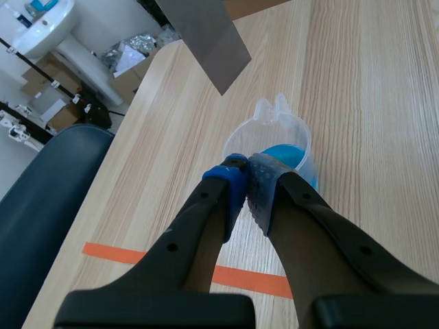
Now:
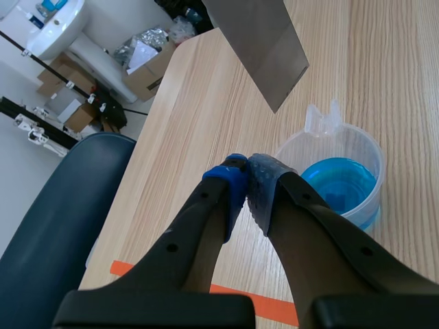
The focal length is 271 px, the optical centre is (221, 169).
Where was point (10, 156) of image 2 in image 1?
out of view
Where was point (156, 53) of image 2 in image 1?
[143, 58]
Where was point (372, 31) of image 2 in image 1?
[325, 41]
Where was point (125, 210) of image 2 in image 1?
[100, 197]
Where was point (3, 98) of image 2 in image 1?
out of view
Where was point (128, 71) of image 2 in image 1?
[115, 74]
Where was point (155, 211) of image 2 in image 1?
[128, 196]
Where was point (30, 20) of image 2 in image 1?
[18, 18]
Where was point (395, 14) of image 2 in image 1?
[344, 29]
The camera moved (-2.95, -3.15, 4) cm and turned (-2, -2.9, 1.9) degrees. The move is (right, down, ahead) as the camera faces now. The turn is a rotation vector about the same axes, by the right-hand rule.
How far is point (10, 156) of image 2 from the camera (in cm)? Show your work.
Same point in image 1: out of view, so can't triangulate
Estimated depth ~ 156.2 cm
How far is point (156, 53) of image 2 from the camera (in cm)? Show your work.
Same point in image 1: (143, 58)
Lens distortion: small
Without the rotation = (143, 58) rotated by (2, 2.9, -1.9) degrees = (153, 51)
Parallax in x = 153 - 156 = -3 px, too small to triangulate
Estimated depth ~ 195.9 cm
